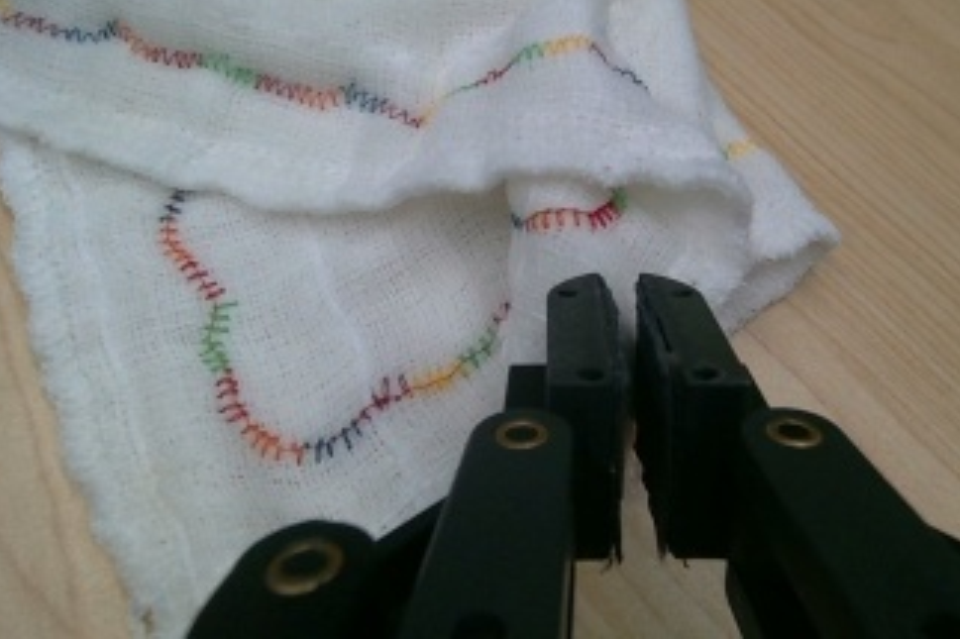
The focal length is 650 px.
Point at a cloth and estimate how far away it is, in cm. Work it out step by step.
Location: (346, 129)
Edges: (27, 293), (689, 33)
Span in the image = √((689 - 27)² + (293 - 33)²) = 711 px
True span ≈ 14.9 cm
Depth = focal length × true span / span in the image = 650 × 14.9 / 711 = 13.6 cm
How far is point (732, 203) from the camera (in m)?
0.11
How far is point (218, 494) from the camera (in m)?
0.11
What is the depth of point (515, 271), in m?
0.11
